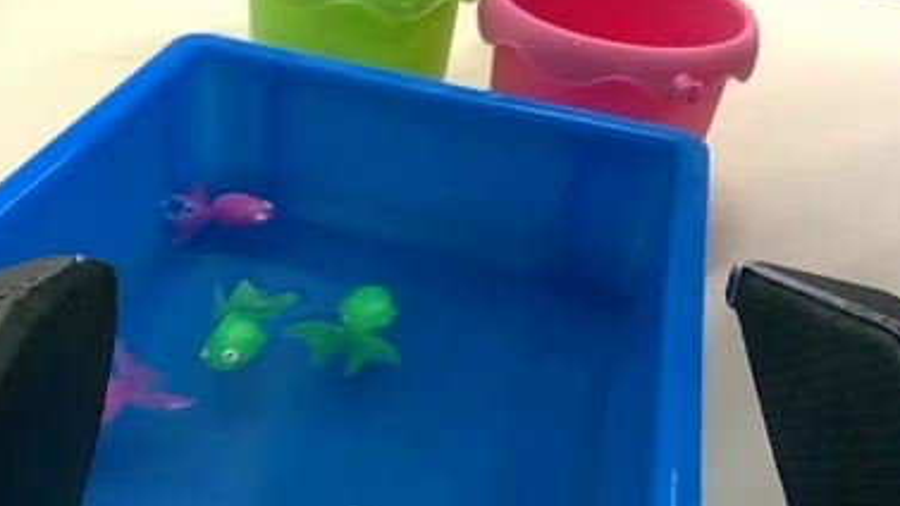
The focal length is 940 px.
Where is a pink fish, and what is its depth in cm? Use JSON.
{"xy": [192, 213], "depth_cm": 35.8}
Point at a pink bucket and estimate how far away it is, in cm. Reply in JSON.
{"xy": [683, 25], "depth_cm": 42.5}
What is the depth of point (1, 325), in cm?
7.3
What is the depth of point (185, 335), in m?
0.32
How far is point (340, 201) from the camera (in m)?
0.36
